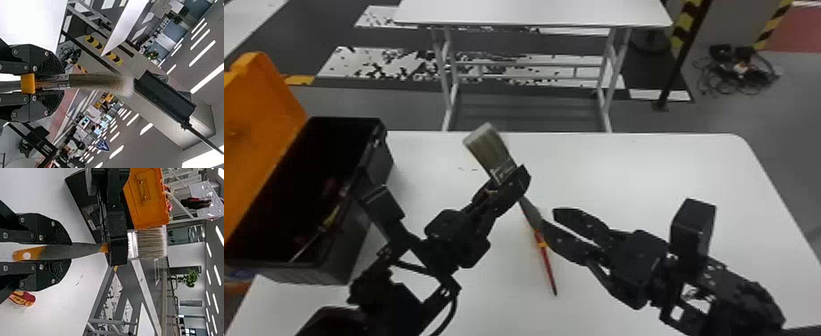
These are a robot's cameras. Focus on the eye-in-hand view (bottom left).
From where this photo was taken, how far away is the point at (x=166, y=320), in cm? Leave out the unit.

671.6

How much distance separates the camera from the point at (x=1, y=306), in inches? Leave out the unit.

13.0

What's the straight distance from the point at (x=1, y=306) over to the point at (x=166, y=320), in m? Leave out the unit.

7.543

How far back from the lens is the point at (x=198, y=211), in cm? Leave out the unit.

118.4

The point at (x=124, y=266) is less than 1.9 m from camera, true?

nope

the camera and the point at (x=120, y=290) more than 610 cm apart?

nope

